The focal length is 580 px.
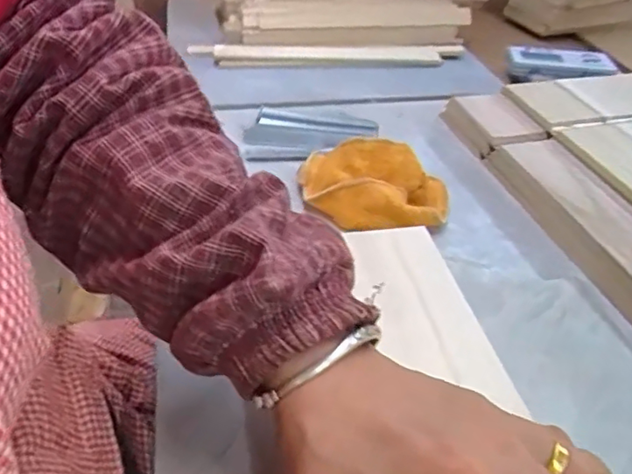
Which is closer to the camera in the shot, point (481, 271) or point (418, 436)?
point (418, 436)

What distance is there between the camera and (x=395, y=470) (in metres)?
0.187

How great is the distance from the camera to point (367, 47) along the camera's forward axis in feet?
2.407

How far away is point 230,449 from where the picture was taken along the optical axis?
306 mm

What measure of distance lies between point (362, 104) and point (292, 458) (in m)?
0.506

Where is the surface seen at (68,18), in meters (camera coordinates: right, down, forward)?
(-0.100, -0.088, 0.232)

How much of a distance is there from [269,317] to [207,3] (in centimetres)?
80.6

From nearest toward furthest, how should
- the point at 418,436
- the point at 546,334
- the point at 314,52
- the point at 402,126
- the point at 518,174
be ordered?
the point at 418,436 → the point at 546,334 → the point at 518,174 → the point at 402,126 → the point at 314,52

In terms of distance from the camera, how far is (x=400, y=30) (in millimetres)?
737

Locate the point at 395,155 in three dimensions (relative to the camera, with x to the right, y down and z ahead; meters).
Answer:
(0.066, -0.069, 0.481)

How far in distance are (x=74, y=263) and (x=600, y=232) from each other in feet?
1.198

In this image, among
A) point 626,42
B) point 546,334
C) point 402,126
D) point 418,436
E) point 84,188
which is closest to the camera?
point 418,436

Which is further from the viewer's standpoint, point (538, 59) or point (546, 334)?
point (538, 59)

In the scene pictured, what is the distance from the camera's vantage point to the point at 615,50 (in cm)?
88.4

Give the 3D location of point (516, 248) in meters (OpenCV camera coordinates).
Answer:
(0.159, 0.009, 0.457)

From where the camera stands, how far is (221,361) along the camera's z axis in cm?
22.2

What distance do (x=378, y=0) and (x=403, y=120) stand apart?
0.701ft

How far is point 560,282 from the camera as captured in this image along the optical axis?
16.46 inches

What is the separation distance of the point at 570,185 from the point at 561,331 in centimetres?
16.4

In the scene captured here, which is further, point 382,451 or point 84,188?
point 84,188

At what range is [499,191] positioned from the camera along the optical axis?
53.0 centimetres

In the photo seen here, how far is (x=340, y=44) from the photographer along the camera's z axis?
29.31 inches

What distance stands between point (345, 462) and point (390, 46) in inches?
25.42
